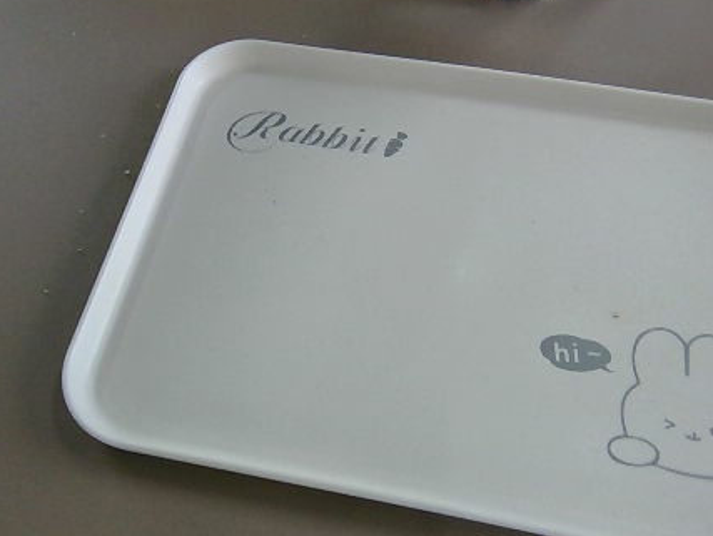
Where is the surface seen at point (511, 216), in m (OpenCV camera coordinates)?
(0.071, -0.024, 0.361)

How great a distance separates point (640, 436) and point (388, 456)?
0.099m

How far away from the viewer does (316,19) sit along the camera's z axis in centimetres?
42.8

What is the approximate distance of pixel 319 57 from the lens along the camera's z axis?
402 millimetres

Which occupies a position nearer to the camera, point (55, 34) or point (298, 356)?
point (298, 356)

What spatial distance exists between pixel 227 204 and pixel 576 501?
0.199 m

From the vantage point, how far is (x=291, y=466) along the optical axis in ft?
0.972

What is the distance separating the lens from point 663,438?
30.6 centimetres

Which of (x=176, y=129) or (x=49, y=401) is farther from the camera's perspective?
(x=176, y=129)

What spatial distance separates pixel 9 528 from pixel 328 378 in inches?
5.35

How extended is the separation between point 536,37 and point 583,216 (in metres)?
0.114

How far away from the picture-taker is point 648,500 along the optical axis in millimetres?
293

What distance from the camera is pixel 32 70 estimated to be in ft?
1.336

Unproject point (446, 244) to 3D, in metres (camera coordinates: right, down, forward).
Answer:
(0.041, -0.010, 0.353)

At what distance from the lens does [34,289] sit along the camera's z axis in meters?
0.338

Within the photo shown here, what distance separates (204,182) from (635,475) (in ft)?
0.746

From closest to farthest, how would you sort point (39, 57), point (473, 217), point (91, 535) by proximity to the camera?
1. point (91, 535)
2. point (473, 217)
3. point (39, 57)

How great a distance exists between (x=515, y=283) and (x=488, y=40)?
0.485ft

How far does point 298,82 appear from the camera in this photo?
0.403 metres

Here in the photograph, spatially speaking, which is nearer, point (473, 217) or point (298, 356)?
point (298, 356)

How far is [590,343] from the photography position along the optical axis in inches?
12.89

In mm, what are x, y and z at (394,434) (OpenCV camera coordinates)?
(15, 66, 305)

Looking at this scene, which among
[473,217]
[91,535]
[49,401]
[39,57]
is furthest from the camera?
[39,57]
